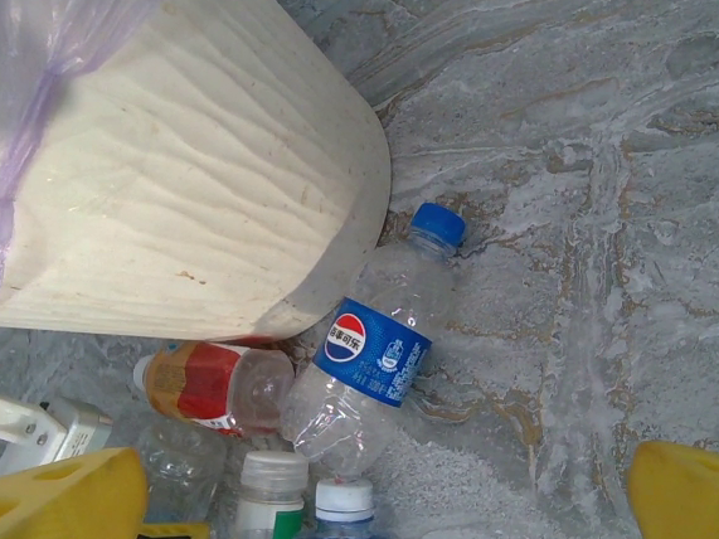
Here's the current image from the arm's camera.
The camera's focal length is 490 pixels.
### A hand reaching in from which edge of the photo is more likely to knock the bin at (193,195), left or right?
left

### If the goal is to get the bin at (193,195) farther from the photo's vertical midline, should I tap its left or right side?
right

